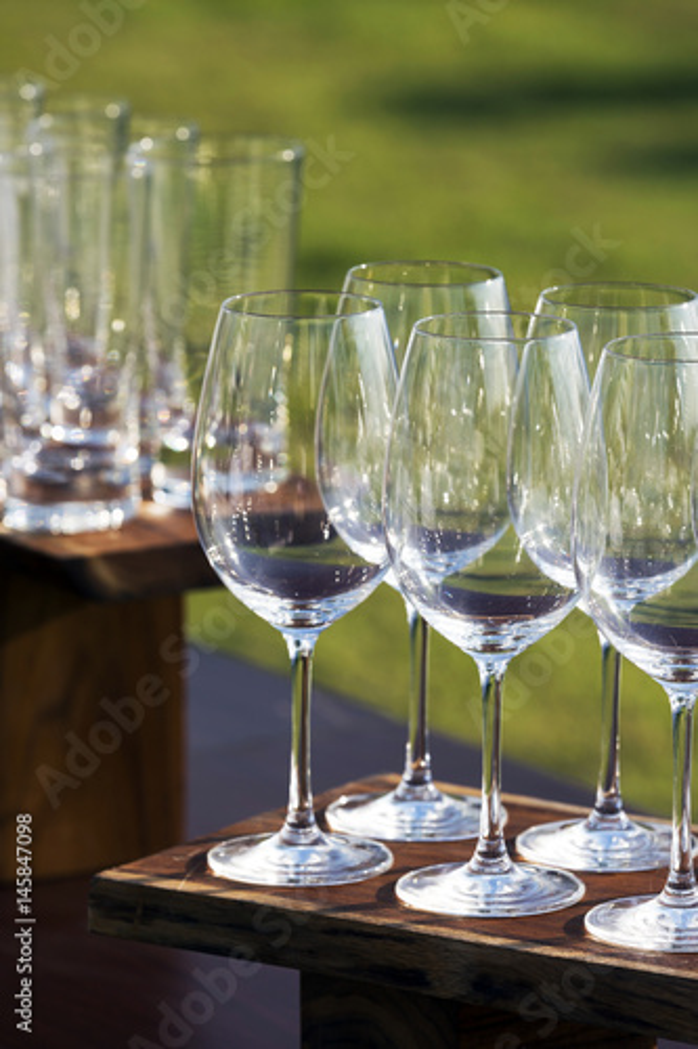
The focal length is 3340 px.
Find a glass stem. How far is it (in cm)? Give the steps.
Pixel: (491, 777)
Edge pixels: (491, 664), (491, 873)
Apparent span = 873 - 664 = 209 px
Real span: about 8.1 cm
Distance from the camera = focal length * real span / apparent span = 3340 * 8.1 / 209 = 129.4 cm
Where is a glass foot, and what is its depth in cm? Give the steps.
Pixel: (489, 890)
Edge pixels: (397, 890), (583, 890)
Apparent span = 583 - 397 = 186 px
Real span: about 7.2 cm
Distance from the camera = focal length * real span / apparent span = 3340 * 7.2 / 186 = 129.3 cm
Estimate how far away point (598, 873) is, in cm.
133.2
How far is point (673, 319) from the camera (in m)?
1.31
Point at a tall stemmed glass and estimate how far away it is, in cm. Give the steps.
Pixel: (487, 544)
Edge pixels: (487, 313), (487, 913)
Apparent span = 913 - 313 = 600 px
Real span: about 22.3 cm
Distance from the camera = focal length * real span / apparent span = 3340 * 22.3 / 600 = 124.1 cm
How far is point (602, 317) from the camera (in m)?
1.35
